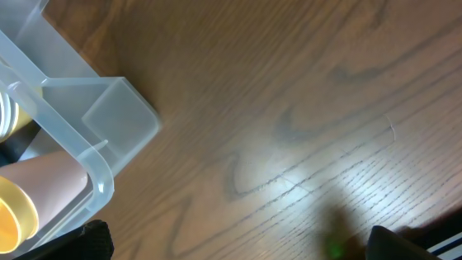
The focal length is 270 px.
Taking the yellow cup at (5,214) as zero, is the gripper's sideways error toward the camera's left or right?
right
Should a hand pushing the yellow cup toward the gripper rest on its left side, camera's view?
yes
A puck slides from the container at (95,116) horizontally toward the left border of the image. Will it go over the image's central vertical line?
no
